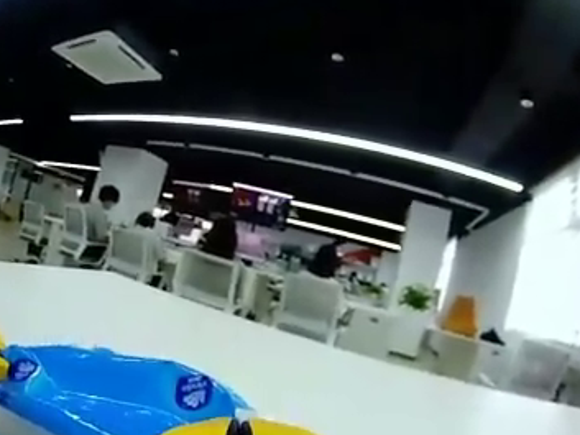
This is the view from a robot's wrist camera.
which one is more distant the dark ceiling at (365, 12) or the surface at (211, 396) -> the dark ceiling at (365, 12)
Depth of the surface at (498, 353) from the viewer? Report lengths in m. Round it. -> 2.75 meters
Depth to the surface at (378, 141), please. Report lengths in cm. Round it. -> 416 centimeters
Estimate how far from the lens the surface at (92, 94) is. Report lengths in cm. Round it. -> 399 centimeters
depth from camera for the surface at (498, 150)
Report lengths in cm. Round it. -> 371 centimeters
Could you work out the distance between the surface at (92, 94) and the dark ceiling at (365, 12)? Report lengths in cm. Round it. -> 357 centimeters
